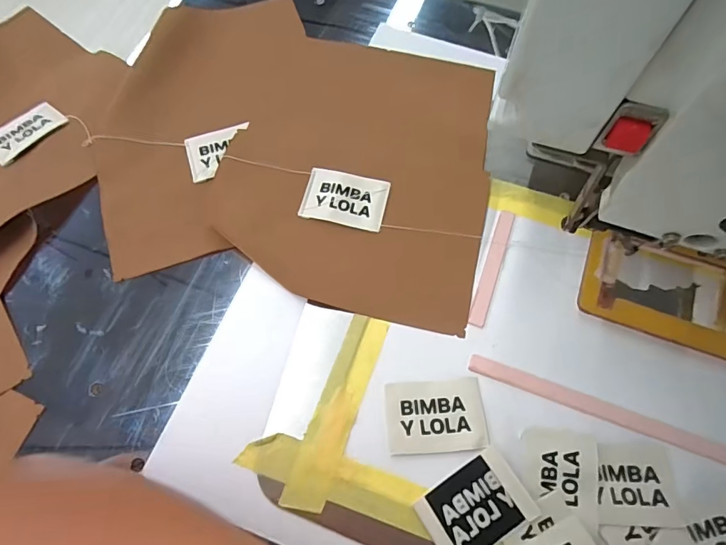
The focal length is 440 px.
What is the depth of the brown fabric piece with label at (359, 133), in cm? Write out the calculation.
Opposite edges: (224, 157), (487, 206)
Actual size: about 19.6 cm
Apparent size = sqrt((487 - 224)^2 + (206 - 157)^2) = 268 px
Depth = focal length * actual size / apparent size = 440 * 19.6 / 268 = 32.2 cm
